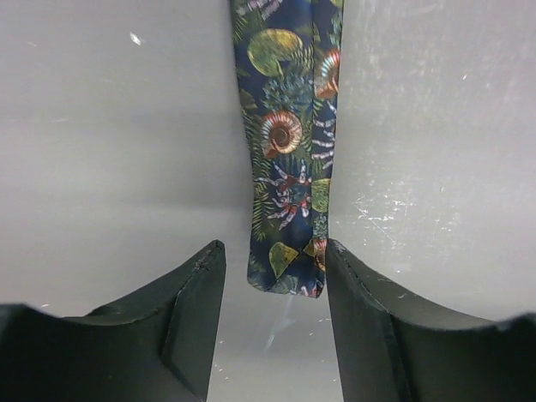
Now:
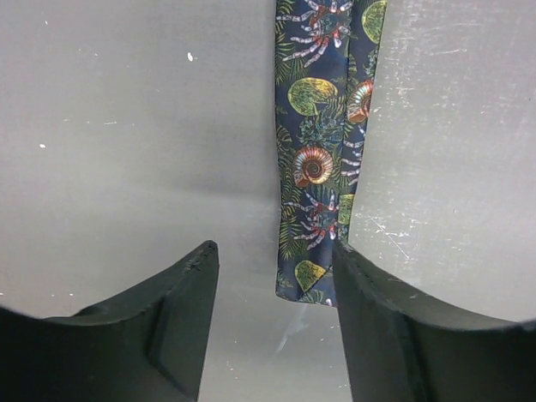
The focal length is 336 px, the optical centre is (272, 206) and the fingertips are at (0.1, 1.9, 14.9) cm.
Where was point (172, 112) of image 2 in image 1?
[128, 105]
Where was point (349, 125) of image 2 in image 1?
[318, 102]
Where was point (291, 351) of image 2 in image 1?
[279, 348]
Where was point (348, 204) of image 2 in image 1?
[324, 190]
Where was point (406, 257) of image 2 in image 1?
[392, 242]
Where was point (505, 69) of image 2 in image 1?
[487, 26]
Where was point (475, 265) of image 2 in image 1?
[467, 245]
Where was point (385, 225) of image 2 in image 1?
[367, 209]
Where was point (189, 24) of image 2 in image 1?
[130, 3]
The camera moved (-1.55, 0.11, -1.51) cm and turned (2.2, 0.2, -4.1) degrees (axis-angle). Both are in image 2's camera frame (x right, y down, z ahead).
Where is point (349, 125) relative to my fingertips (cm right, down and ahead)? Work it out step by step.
Match in image 1: (318, 102)
Lens distortion: small
Without the rotation = (318, 102) rotated by (-2.2, -0.2, 4.1) degrees = (323, 119)
Shift in x = 323 − 349 = -26 px
Pixels from centre = 323 − 272 = 51 px
Depth = (focal length × move right − pixels from centre × move ahead) ÷ shift = (336 × (-1.55) − 51 × (-1.51)) ÷ (-26) = (-520.8 − (-77.01)) ÷ (-26) = -443.79 ÷ (-26) = 17.1 cm
Right of the camera = (x − centre x) × depth ÷ focal length = (349 − 272) × 17.1 ÷ 336 = 3.9 cm
Down from the camera = (y − centre y) × depth ÷ focal length = (125 − 206) × 17.1 ÷ 336 = -4.1 cm
Offset = (right, down, depth) − fingertips = (3.9, -4.1, 17.1) − (0.1, 1.9, 14.9) = (3.8, -6.0, 2.2) cm
Is that point where the fingertips would close? no
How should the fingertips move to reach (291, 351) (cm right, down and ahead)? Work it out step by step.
Match in image 1: (279, 348)
Lens distortion: small
Without the rotation = (279, 348) rotated by (-2.2, -0.2, 4.1) degrees = (267, 364)
Shift in x = 267 − 291 = -24 px
Pixels from centre = 267 − 272 = -5 px
Depth = (focal length × move right − pixels from centre × move ahead) ÷ shift = (336 × (-1.55) − (-5) × (-1.51)) ÷ (-24) = (-520.8 − 7.55) ÷ (-24) = -528.35 ÷ (-24) = 22.0 cm
Right of the camera = (x − centre x) × depth ÷ focal length = (291 − 272) × 22.0 ÷ 336 = 1.2 cm
Down from the camera = (y − centre y) × depth ÷ focal length = (351 − 206) × 22.0 ÷ 336 = 9.5 cm
Offset = (right, down, depth) − fingertips = (1.2, 9.5, 22.0) − (0.1, 1.9, 14.9) = (1.1, 7.6, 7.1) cm
Is that point where the fingertips would close? no
